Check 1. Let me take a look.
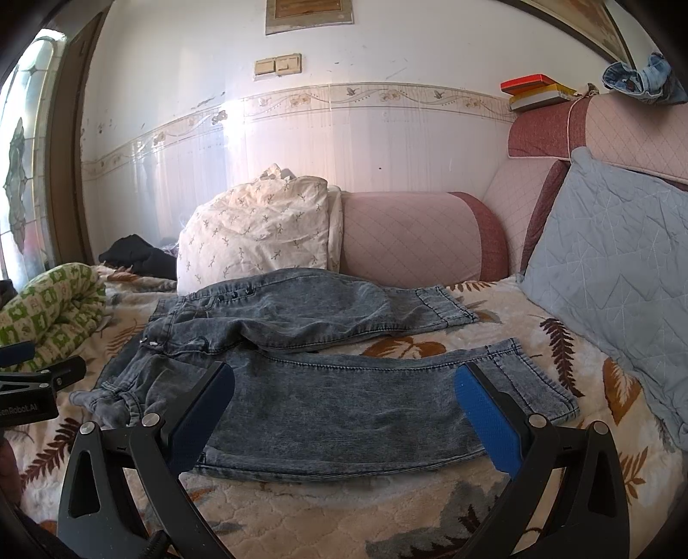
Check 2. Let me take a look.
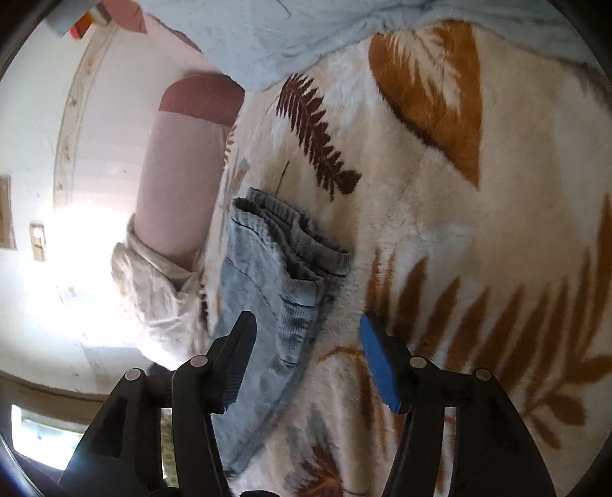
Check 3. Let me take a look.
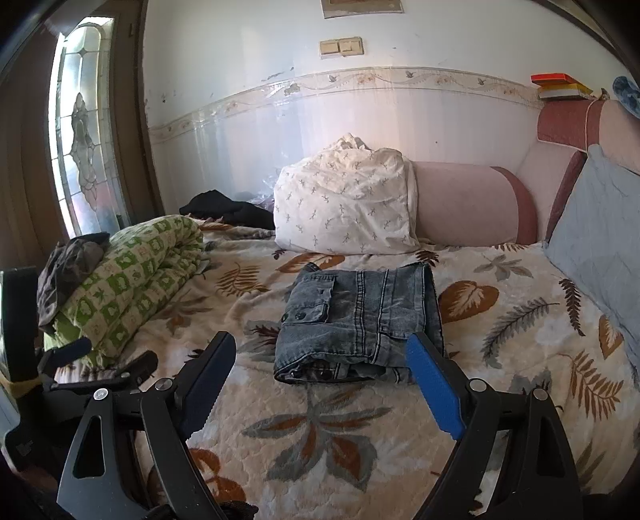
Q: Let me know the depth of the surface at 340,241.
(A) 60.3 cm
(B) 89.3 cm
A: (A) 60.3 cm
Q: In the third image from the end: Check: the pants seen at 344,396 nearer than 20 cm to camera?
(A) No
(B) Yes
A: (A) No
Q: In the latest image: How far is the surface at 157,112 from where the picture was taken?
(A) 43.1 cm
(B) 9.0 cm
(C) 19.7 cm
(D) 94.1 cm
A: (D) 94.1 cm
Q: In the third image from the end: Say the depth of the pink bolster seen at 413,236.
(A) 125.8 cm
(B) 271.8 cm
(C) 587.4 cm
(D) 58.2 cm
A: (D) 58.2 cm
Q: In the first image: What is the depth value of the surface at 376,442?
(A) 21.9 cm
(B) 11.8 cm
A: (A) 21.9 cm
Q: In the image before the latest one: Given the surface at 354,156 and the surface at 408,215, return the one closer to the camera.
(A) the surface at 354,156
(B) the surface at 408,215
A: (B) the surface at 408,215
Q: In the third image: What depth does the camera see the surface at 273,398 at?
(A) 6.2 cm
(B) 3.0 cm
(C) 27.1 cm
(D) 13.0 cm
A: (C) 27.1 cm
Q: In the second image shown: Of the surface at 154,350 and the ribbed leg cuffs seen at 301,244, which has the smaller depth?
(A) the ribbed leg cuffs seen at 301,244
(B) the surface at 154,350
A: (A) the ribbed leg cuffs seen at 301,244
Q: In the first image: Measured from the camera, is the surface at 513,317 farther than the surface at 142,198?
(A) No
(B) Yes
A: (A) No
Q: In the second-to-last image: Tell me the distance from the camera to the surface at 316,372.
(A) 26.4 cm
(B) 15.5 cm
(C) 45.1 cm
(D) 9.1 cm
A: (B) 15.5 cm
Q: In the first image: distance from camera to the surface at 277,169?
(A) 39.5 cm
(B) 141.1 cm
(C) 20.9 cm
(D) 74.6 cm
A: (D) 74.6 cm
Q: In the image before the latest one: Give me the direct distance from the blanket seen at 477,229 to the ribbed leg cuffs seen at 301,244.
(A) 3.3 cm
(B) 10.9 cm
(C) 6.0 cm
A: (B) 10.9 cm
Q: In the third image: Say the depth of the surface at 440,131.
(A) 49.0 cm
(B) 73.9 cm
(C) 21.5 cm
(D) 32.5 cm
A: (B) 73.9 cm
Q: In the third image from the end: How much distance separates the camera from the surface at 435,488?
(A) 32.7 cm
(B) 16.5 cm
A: (B) 16.5 cm
